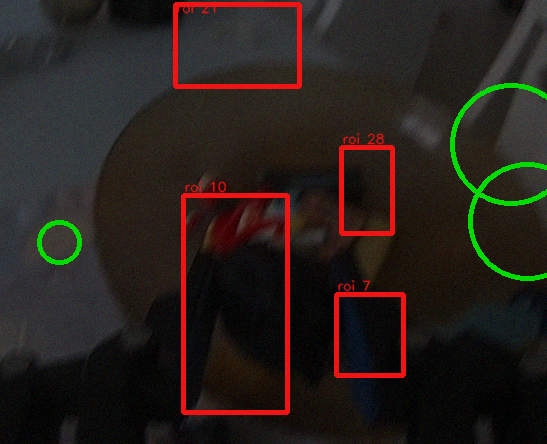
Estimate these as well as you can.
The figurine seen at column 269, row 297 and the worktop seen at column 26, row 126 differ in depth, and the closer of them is the figurine.
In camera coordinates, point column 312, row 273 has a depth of 10.8 cm.
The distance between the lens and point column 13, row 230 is 24.0 cm.
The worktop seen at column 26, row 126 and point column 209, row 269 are 30.1 cm apart.
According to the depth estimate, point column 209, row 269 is 11.2 cm from the camera.
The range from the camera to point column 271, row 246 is 11.3 cm.
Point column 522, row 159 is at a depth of 56.9 cm.
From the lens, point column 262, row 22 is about 52.2 cm away.
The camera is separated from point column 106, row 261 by 16.4 cm.
